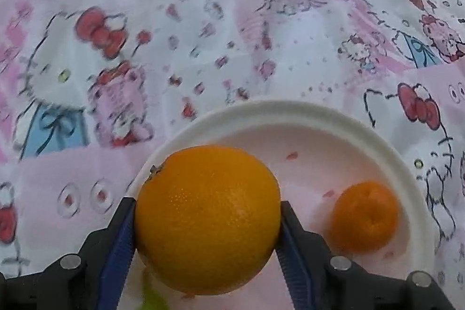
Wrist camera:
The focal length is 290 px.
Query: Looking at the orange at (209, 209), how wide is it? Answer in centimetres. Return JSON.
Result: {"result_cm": 5.2}
